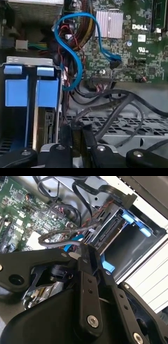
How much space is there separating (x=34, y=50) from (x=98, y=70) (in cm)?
12.7

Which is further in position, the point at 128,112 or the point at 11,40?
the point at 128,112

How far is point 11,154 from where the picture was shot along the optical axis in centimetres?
10.3

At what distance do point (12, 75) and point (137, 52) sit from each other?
233mm

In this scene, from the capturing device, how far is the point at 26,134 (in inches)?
9.71

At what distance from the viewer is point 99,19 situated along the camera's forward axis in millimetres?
336

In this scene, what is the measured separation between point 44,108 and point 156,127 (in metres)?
0.20

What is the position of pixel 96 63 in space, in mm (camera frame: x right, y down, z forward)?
(20, -34, 353)

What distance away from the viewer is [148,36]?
14.40 inches

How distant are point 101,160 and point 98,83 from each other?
255 millimetres

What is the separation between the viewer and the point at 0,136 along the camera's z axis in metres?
0.28

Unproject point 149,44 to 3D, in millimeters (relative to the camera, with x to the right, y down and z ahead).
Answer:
(108, -67, 368)

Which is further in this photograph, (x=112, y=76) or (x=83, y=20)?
(x=112, y=76)

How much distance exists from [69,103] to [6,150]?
0.13 m

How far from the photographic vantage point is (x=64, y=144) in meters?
0.12

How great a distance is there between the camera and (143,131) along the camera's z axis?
0.32m

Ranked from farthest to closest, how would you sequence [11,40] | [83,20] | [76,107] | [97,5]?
[76,107], [97,5], [83,20], [11,40]

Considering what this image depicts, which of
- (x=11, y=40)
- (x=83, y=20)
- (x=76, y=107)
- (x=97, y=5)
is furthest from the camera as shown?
(x=76, y=107)

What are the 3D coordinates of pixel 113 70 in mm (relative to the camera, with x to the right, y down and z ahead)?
(47, -23, 360)

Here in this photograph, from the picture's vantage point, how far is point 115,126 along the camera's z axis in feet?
1.09

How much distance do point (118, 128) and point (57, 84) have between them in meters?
0.15

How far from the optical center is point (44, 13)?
0.747ft

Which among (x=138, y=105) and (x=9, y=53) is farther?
(x=138, y=105)
